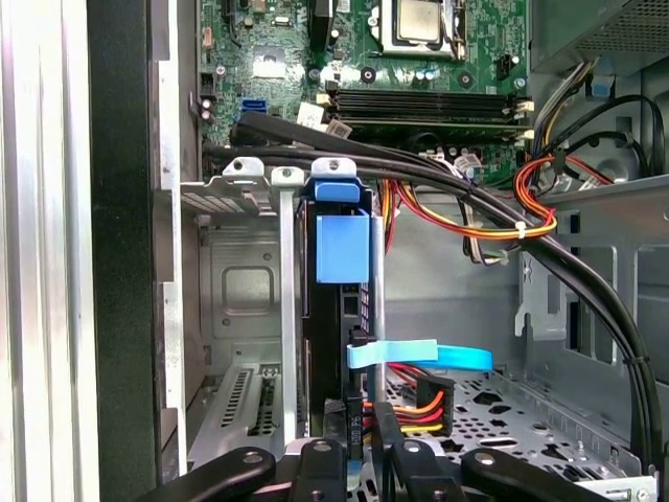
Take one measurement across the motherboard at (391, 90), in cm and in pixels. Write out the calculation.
Real span ≈ 24.2 cm
Opposite edges: (200, 90), (524, 90)
Apparent span = 524 - 200 = 324 px
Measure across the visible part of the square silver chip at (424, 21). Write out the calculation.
Real span ≈ 3.1 cm
Opposite edges: (398, 21), (440, 21)
Apparent span = 440 - 398 = 42 px
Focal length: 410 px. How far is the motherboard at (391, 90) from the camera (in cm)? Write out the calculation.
Distance from the camera = focal length * real span / apparent span = 410 * 24.2 / 324 = 30.6 cm
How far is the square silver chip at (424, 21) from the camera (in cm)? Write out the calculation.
Distance from the camera = focal length * real span / apparent span = 410 * 3.1 / 42 = 30.3 cm
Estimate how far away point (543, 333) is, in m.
0.28
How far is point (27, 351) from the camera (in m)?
0.30
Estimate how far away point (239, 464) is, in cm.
9.8
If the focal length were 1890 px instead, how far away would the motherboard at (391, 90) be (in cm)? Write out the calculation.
Distance from the camera = focal length * real span / apparent span = 1890 * 24.2 / 324 = 141.2 cm
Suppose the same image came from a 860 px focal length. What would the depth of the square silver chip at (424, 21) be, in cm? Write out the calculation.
Distance from the camera = focal length * real span / apparent span = 860 * 3.1 / 42 = 63.5 cm
